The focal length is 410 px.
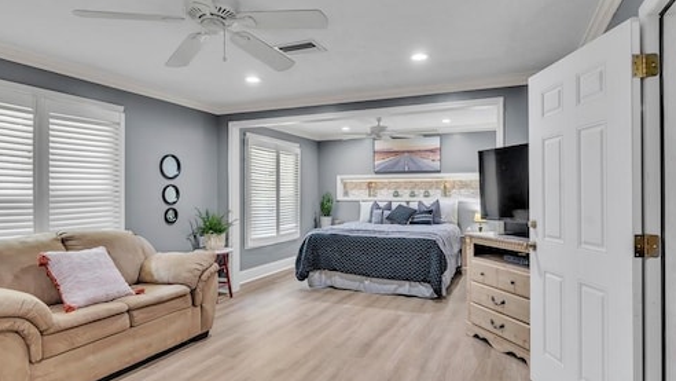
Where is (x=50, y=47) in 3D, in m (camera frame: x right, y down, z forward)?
(-2.27, -1.12, 3.29)

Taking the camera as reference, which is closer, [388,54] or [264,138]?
[388,54]

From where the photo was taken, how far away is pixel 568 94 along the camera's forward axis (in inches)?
88.2

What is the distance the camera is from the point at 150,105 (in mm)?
4642

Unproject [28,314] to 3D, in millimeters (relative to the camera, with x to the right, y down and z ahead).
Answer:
(-1750, 701, 2328)

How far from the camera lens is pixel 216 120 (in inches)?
223

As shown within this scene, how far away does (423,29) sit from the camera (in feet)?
9.70

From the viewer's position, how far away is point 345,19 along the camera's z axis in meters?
2.79

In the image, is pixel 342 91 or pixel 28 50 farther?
pixel 342 91

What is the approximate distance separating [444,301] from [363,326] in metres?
1.30

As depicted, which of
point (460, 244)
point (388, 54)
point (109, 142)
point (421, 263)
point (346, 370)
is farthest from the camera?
point (460, 244)

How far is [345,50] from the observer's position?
336cm

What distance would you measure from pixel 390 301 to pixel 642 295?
321 centimetres

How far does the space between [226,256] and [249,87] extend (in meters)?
2.08

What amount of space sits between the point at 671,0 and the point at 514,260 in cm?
206

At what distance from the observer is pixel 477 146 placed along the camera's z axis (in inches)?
283

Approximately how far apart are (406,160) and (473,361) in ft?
16.4

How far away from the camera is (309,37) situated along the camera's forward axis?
3.10 m

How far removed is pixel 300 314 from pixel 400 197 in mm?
3890

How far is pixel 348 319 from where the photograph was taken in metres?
4.15

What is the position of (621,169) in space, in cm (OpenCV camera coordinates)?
(130, -9, 187)

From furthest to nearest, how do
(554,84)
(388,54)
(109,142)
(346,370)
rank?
(109,142), (388,54), (346,370), (554,84)

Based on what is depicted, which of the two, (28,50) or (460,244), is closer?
(28,50)
